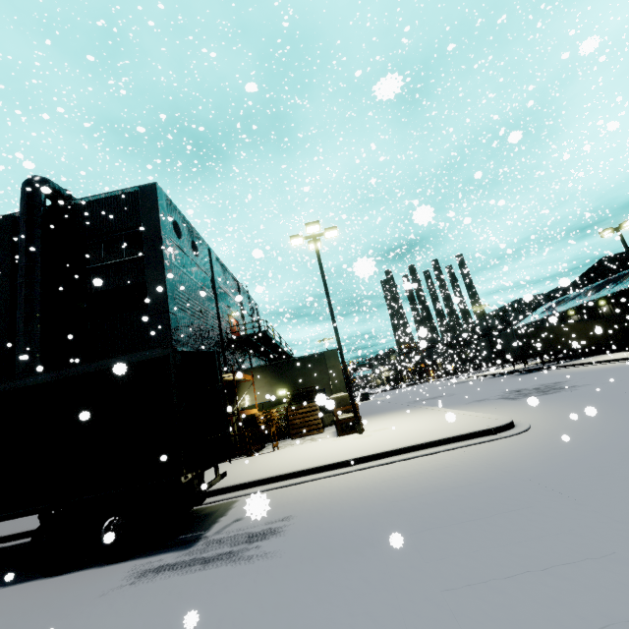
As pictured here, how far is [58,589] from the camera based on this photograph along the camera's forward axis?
5422 mm

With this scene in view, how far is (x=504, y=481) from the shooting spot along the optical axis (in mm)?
5840

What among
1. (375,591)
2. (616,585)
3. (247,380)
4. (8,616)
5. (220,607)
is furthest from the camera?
(247,380)

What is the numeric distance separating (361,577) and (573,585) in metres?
2.17

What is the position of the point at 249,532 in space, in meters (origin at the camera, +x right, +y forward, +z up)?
(-1.27, 6.10, -4.22)

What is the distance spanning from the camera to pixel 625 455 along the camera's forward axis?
578 cm

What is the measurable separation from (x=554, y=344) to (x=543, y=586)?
117ft

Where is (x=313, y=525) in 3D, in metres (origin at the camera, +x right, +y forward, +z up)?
(-0.03, 5.77, -3.87)

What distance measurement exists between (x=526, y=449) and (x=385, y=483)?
3427 millimetres

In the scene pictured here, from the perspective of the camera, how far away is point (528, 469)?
6.16 m

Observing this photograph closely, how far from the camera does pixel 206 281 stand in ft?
76.8

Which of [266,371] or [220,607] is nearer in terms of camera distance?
[220,607]

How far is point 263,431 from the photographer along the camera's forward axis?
807 inches

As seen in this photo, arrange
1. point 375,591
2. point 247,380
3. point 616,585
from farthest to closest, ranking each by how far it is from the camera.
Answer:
point 247,380, point 375,591, point 616,585

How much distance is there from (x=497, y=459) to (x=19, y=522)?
15339 millimetres

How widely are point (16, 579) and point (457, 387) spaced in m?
34.3

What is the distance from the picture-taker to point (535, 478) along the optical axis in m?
5.67

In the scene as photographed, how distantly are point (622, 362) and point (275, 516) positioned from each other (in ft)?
89.3

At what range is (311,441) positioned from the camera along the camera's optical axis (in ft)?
52.4

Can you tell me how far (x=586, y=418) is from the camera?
910cm

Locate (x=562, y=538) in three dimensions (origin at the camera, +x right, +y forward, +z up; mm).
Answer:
(2961, 3752, -2667)

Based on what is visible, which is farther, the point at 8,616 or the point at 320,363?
the point at 320,363

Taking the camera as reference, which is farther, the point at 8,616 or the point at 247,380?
the point at 247,380
